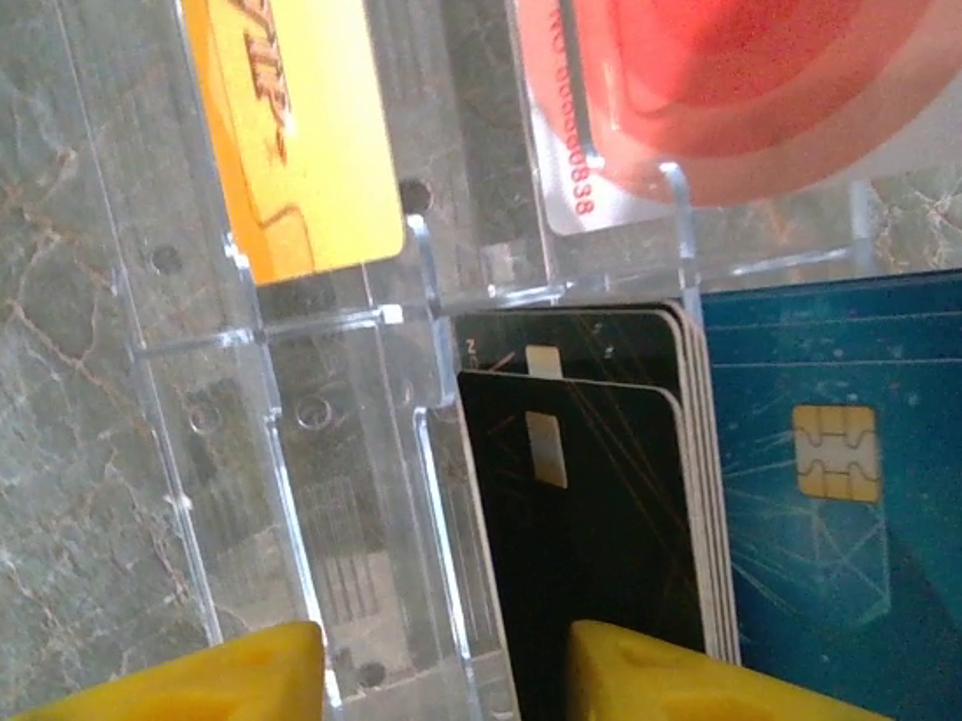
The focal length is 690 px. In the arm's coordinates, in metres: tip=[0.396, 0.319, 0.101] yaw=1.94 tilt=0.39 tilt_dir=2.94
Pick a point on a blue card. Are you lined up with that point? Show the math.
Blue card: at (857, 389)
Going straight down, the gripper lands at: (379, 500)
Gap right in the picture ≈ 0.040 m
Gap up in the picture ≈ 0.038 m
Picture right, in the arm's axes = (cos(yaw), sin(yaw)) = (cos(1.94), sin(1.94)) = (-0.361, 0.933)
Picture up, in the arm's axes = (-sin(yaw), cos(yaw)) = (-0.933, -0.361)
Move = gap right · picture right + gap up · picture up = 0.040 · (-0.361, 0.933) + 0.038 · (-0.933, -0.361) = (-0.050, 0.024) m
New position = tip + move = (0.396, 0.319) + (-0.050, 0.024) = (0.346, 0.343) m
Length of the move = √((-0.050)² + 0.024²) = 0.055 m
Lined up (within 0.02 m)? 0.055 ≥ 0.02, so no
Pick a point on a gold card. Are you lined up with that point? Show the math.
Gold card: at (284, 56)
Going straight down, the gripper lands at: (379, 500)
Gap right in the picture ≈ -0.020 m
Gap up in the picture ≈ 0.087 m
Picture right, in the arm's axes = (cos(yaw), sin(yaw)) = (cos(1.94), sin(1.94)) = (-0.361, 0.933)
Picture up, in the arm's axes = (-sin(yaw), cos(yaw)) = (-0.933, -0.361)
Move = gap right · picture right + gap up · picture up = -0.020 · (-0.361, 0.933) + 0.087 · (-0.933, -0.361) = (-0.074, -0.050) m
New position = tip + move = (0.396, 0.319) + (-0.074, -0.050) = (0.322, 0.269) m
Length of the move = √((-0.074)² + (-0.050)²) = 0.089 m
Lined up (within 0.02 m)? 0.089 ≥ 0.02, so no
